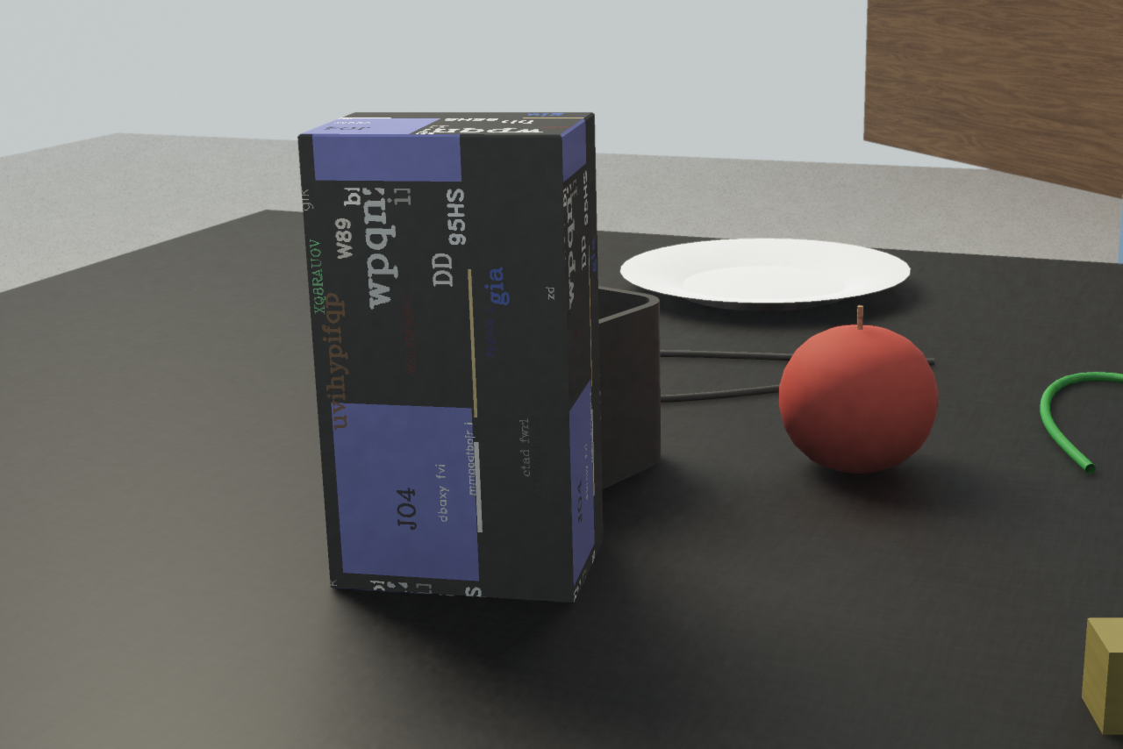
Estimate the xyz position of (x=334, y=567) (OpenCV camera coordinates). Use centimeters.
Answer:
(-8.4, 7.1, 58.9)

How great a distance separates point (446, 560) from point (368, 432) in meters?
0.055

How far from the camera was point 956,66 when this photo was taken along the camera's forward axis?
5394 mm

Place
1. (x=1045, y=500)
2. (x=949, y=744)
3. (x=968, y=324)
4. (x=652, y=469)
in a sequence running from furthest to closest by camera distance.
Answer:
(x=968, y=324) → (x=652, y=469) → (x=1045, y=500) → (x=949, y=744)

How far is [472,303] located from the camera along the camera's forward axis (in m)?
0.548

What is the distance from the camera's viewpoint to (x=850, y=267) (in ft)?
3.419

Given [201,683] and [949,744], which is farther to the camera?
[201,683]

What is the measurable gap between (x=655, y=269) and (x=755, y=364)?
0.194 metres

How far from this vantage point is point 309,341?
3.060 ft

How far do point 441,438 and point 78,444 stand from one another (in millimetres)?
273

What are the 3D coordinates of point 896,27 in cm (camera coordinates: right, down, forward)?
(120.1, -124.5, 569.4)

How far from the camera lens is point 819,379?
67.0 cm

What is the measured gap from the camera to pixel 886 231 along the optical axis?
435.8 centimetres

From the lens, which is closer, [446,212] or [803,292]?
[446,212]

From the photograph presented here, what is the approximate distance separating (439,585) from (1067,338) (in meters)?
0.467

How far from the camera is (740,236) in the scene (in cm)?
435.3

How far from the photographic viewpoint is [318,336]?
0.564 m

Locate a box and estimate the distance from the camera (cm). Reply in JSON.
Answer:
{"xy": [456, 350], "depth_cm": 55.5}
